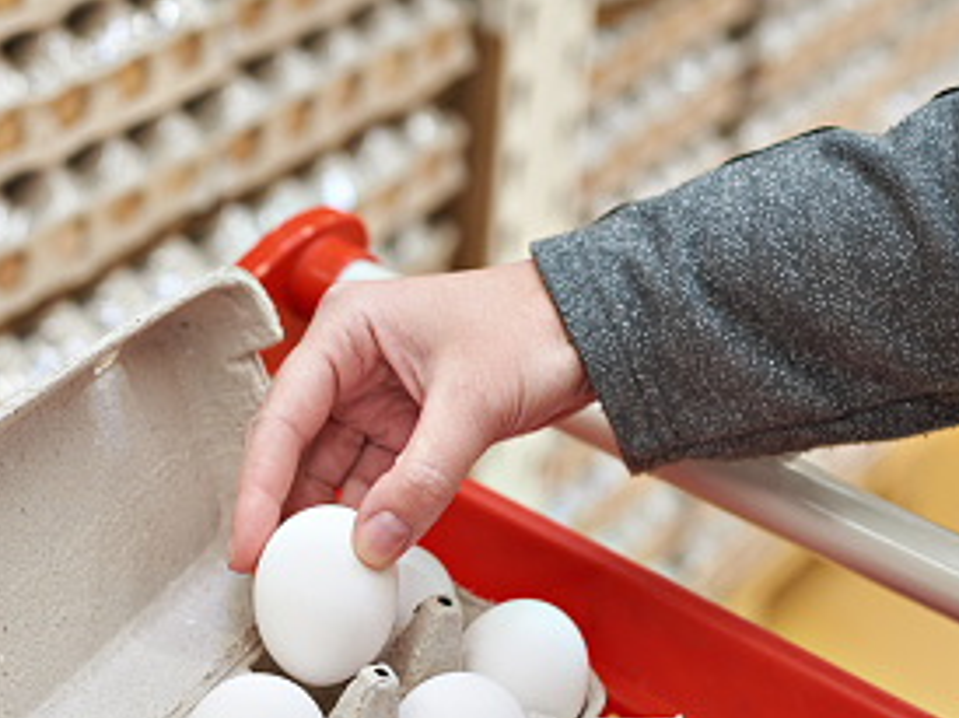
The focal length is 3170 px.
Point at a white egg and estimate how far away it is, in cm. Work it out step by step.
Pixel: (320, 600)
Endpoints: (309, 509), (334, 681)
Size in pixels = sqrt((334 - 309)^2 + (681 - 509)^2) = 174 px
Actual size ≈ 5.1 cm
Distance from the camera = focal length * actual size / size in pixels = 3170 * 5.1 / 174 = 92.9 cm
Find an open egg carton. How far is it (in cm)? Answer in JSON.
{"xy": [166, 639], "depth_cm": 97.5}
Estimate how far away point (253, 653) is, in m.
0.977
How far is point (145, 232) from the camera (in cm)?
136.5
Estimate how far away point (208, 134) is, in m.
1.373
